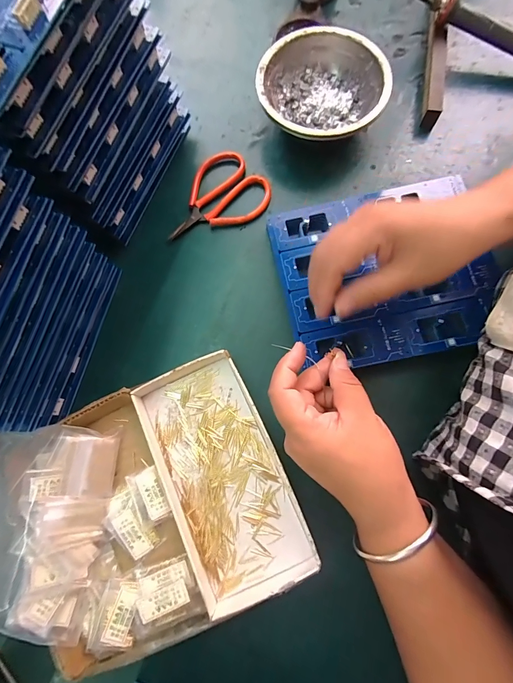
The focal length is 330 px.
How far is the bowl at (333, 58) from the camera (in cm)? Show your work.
Edge pixels: (255, 83), (393, 83)
Physical size ~ 14.7 cm
Apparent size = 393 - 255 = 138 px
Distance from the camera = focal length * physical size / apparent size = 330 * 14.7 / 138 = 35.2 cm
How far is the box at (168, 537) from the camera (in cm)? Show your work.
Edge pixels: (49, 649), (310, 533)
Physical size ~ 23.8 cm
Apparent size = sqrt((310 - 49)**2 + (649 - 533)**2) = 286 px
Distance from the camera = focal length * physical size / apparent size = 330 * 23.8 / 286 = 27.5 cm
